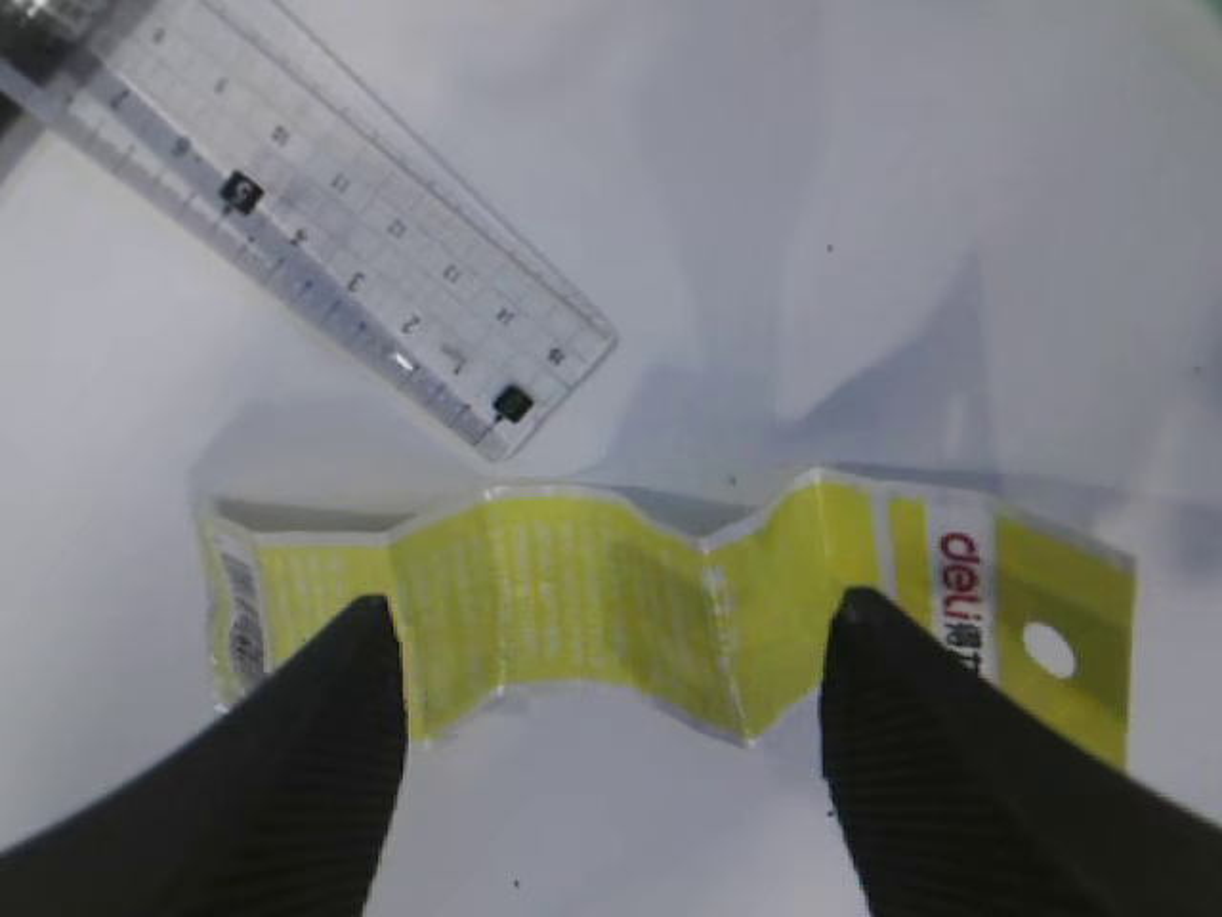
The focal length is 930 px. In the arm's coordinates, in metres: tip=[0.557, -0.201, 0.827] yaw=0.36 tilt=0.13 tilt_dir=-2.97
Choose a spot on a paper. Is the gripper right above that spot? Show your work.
Paper: pixel (575, 583)
Where the gripper would land: (625, 519)
Error right in the image ≈ -0.008 m
Error up in the image ≈ -0.014 m
Image right, in the arm's axes = (cos(yaw), sin(yaw)) = (cos(0.36), sin(0.36)) = (0.936, 0.352)
Image up, in the arm's axes = (-sin(yaw), cos(yaw)) = (-0.352, 0.936)
Move = error right * image right + error up * image up = -0.008 * (0.936, 0.352) + (-0.014) * (-0.352, 0.936) = (-0.003, -0.016) m
New position = tip + move = (0.557, -0.201) + (-0.003, -0.016) = (0.554, -0.217) m
Length of the move = sqrt((-0.003)^2 + (-0.016)^2) = 0.016 m
Lined up (within 0.02 m)? 0.016 < 0.02, so yes
